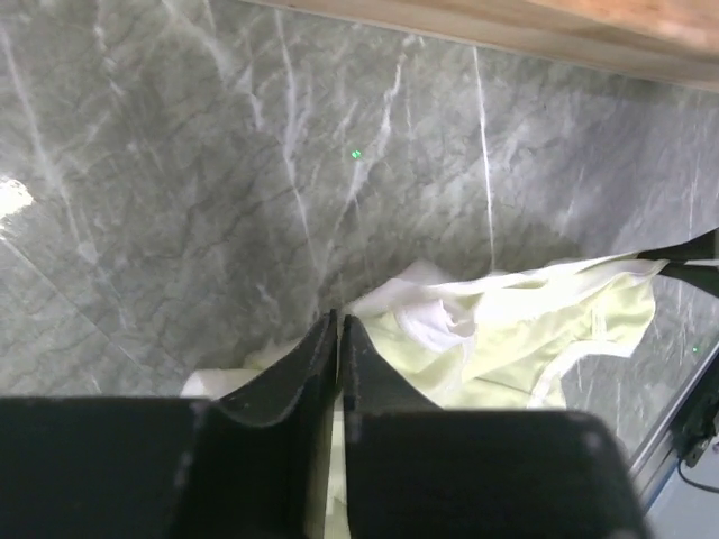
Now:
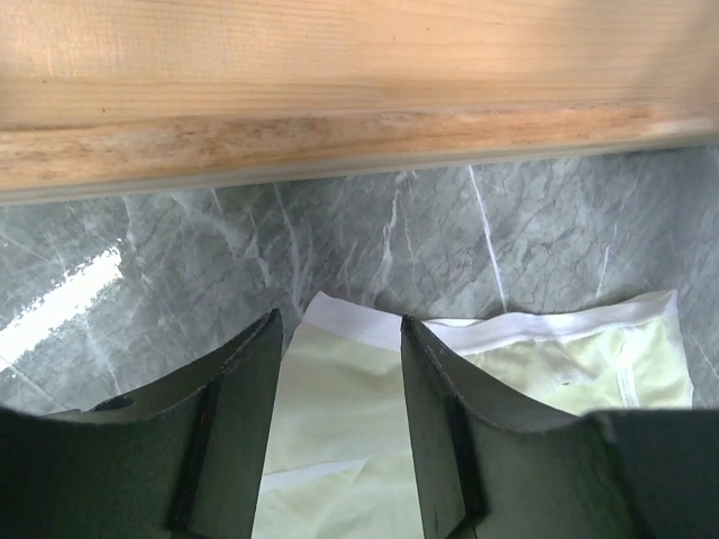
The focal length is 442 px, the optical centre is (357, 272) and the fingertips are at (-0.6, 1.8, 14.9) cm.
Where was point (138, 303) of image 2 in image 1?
[104, 118]
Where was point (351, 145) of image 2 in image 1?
out of view
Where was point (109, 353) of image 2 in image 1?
[63, 173]
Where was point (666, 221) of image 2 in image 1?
[633, 152]
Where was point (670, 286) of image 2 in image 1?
[627, 216]
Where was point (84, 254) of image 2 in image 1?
[37, 37]
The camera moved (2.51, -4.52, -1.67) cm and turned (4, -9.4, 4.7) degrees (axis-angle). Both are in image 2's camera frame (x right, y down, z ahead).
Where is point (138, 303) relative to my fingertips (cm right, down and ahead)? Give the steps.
In image 1: (104, 118)
Lens distortion: small
Without the rotation = (104, 118) rotated by (-4, 9.4, -4.7) degrees = (187, 178)
Shift in y = 178 - 303 = -125 px
Pixels from centre = 178 - 272 = -94 px
Depth = (focal length * move down - pixels from centre * move ahead) / shift = (442 * (-4.52) - (-94) * (-1.67)) / (-125) = (-1997.84 - 156.98) / (-125) = -2154.82 / (-125) = 17.2 cm
Right of the camera = (x - centre x) * depth / focal length = (138 - 357) * 17.2 / 442 = -8.5 cm
Down from the camera = (y - centre y) * depth / focal length = (303 - 272) * 17.2 / 442 = 1.2 cm
Offset = (right, down, depth) - fingertips = (-8.5, 1.2, 17.2) - (-0.6, 1.8, 14.9) = (-7.9, -0.6, 2.3) cm
Between the fingers? no
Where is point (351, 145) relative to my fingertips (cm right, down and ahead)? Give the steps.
In image 1: out of view, so can't triangulate
Depth ~ 14.2 cm
Right of the camera = (x - centre x) * depth / focal length = (351 - 357) * 14.2 / 442 = -0.2 cm
Down from the camera = (y - centre y) * depth / focal length = (145 - 272) * 14.2 / 442 = -4.1 cm
Offset = (right, down, depth) - fingertips = (-0.2, -4.1, 14.2) - (-0.6, 1.8, 14.9) = (0.4, -5.9, -0.7) cm
Between the fingers? no
